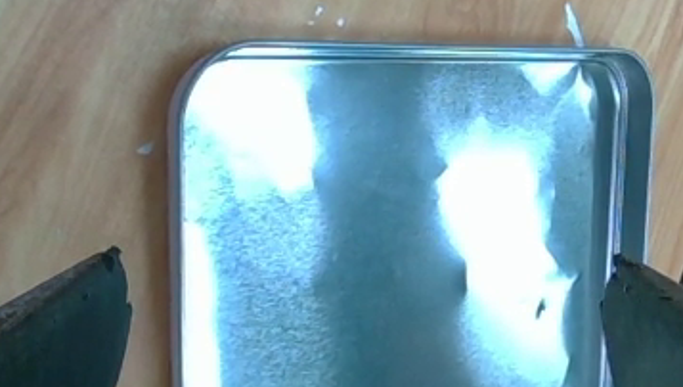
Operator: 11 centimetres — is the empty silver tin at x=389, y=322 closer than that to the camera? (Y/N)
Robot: N
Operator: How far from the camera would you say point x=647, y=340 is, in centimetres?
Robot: 12.4 centimetres
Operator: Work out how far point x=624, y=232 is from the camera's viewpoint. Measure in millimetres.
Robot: 313 millimetres
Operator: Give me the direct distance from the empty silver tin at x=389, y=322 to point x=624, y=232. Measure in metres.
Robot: 0.112 metres
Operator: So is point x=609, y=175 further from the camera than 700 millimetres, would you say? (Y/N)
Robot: N
